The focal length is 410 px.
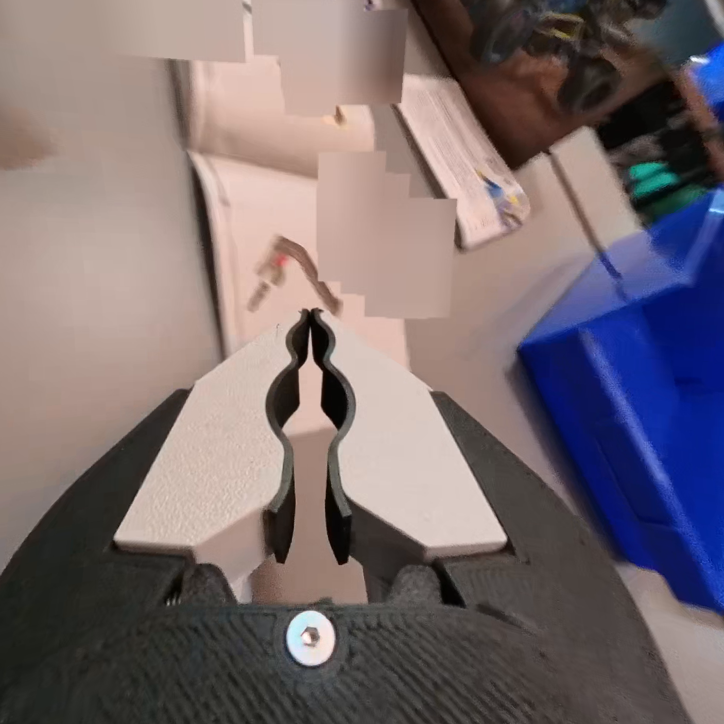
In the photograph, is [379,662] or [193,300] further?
[193,300]

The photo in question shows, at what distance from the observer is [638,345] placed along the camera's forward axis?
46.6cm

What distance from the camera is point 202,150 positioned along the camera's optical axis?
0.178 meters

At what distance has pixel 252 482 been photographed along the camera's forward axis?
72mm

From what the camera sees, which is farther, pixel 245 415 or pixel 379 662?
pixel 245 415

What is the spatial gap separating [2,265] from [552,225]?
424 mm

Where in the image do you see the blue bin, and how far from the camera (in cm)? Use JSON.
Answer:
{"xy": [672, 417], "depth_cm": 47.0}

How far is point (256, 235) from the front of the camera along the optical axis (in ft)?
0.588

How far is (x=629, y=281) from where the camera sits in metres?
0.300

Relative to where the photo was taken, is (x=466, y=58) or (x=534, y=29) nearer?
(x=534, y=29)

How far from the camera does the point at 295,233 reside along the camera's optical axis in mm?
196

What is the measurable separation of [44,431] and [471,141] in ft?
1.140

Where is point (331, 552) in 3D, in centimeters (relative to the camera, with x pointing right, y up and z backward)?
(-1.5, -8.1, -18.0)

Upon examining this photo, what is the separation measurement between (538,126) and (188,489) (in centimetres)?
38.2

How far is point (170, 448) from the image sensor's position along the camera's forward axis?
7.6cm

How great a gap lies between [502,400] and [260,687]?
0.264 meters

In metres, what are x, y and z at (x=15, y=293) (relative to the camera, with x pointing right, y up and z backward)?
(-0.115, 0.023, -0.122)

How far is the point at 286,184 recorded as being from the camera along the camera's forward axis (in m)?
0.204
